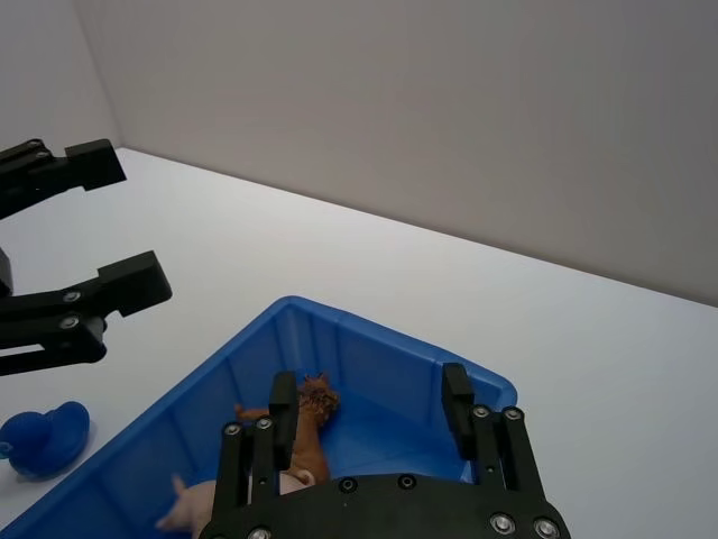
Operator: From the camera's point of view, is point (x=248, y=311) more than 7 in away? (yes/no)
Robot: Yes
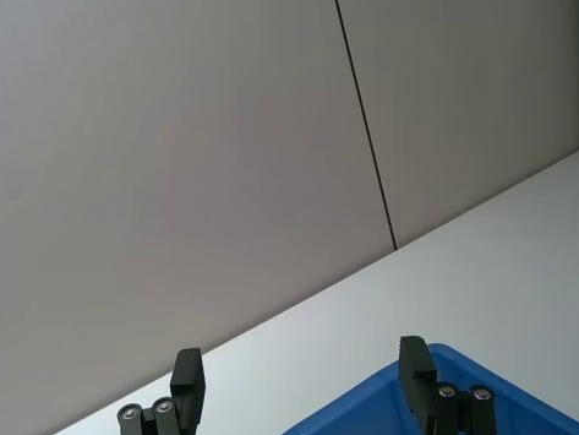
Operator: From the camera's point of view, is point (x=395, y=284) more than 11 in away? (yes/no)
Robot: Yes
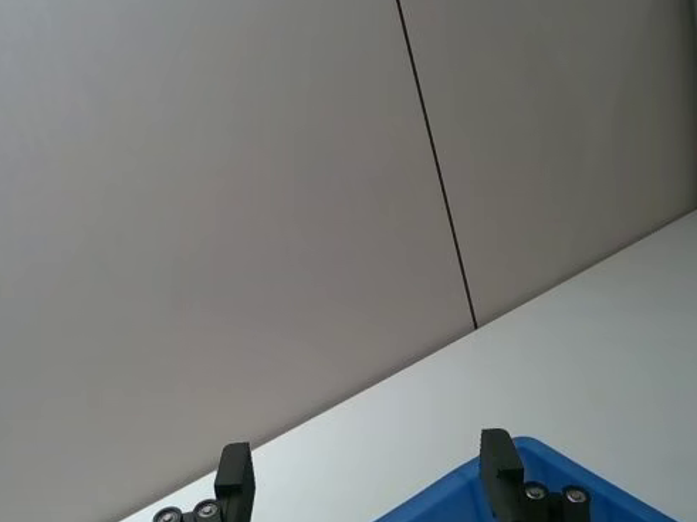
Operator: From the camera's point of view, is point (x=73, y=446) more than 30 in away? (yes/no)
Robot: No
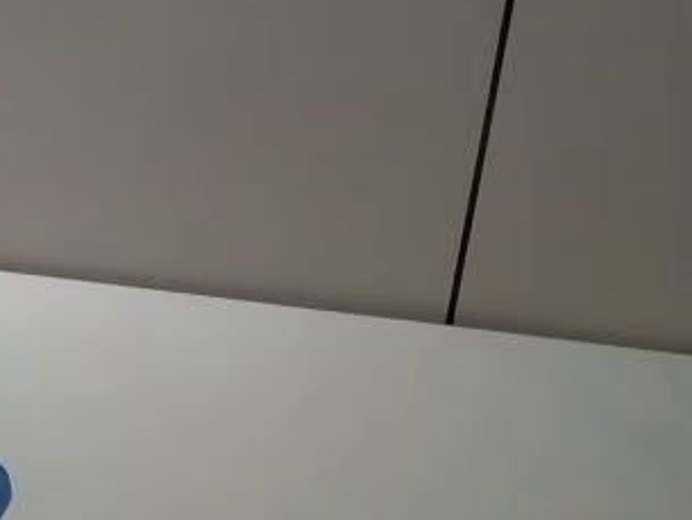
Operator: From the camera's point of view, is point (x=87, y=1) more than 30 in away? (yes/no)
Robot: No
